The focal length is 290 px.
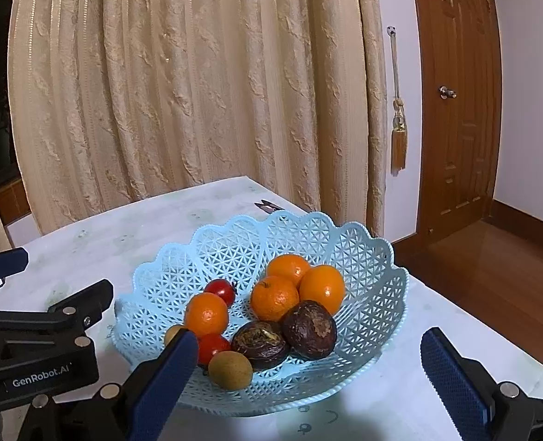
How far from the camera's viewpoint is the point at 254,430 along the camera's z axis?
0.138 metres

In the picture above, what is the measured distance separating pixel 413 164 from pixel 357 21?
31.45 inches

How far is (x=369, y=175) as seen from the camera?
0.984 meters

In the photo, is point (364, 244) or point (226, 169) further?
point (226, 169)

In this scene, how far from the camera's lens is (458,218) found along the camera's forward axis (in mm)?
1660

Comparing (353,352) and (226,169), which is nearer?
(353,352)

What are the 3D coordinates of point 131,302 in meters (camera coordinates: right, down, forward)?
(-0.112, 0.061, 0.198)

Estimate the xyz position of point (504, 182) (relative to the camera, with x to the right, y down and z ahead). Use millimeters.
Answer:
(1811, -368, 1681)

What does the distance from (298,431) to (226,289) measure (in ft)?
0.441

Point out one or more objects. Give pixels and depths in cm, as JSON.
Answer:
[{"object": "small brown-green fruit", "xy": [230, 369], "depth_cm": 15.5}, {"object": "light blue lattice basket", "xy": [356, 245], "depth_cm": 23.7}]

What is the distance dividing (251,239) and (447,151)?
156.3 cm

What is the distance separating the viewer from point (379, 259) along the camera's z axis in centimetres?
20.9

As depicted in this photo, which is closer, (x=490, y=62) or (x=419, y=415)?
(x=419, y=415)

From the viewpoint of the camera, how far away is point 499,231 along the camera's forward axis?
1678 mm

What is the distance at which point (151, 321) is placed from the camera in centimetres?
20.0

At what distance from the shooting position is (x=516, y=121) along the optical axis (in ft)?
4.701

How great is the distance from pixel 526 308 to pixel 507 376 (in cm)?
145.7

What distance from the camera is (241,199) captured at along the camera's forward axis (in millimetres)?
517
